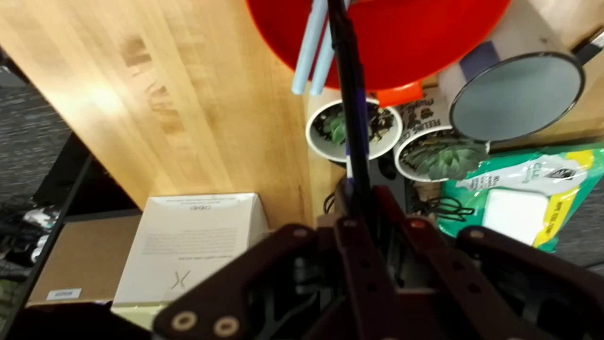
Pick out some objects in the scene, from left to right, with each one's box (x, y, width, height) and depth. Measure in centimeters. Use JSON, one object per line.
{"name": "brown cardboard box", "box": [26, 215, 115, 91], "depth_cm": 96.2}
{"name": "white box", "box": [112, 193, 156, 137], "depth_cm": 44.4}
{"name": "red plastic bowl", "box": [247, 0, 264, 91], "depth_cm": 23.6}
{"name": "potted succulent plant", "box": [306, 90, 97, 72], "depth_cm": 32.2}
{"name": "potted succulent plant", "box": [394, 88, 95, 94], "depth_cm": 30.4}
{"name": "green plastic pouch", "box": [437, 143, 167, 109], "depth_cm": 37.4}
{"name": "white mug", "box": [438, 0, 147, 141], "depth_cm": 19.6}

